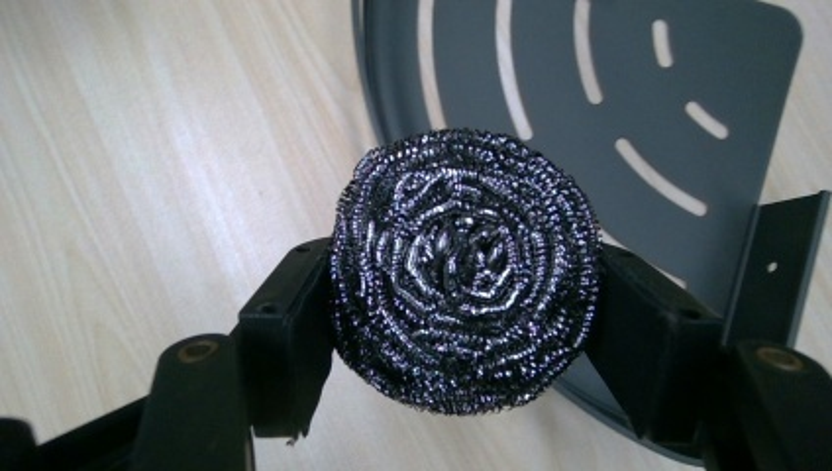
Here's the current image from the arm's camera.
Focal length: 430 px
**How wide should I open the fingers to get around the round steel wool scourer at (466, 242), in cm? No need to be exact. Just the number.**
4

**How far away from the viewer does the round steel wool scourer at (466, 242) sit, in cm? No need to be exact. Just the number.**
7

